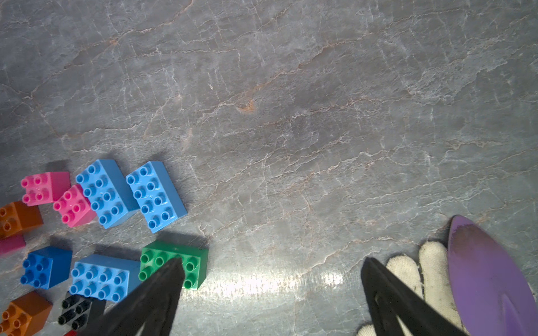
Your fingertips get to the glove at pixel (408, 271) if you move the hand 135 millimetres to the right, 84 millimetres down and 61 millimetres forward.
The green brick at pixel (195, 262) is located 128 millimetres from the end effector's fingertips.
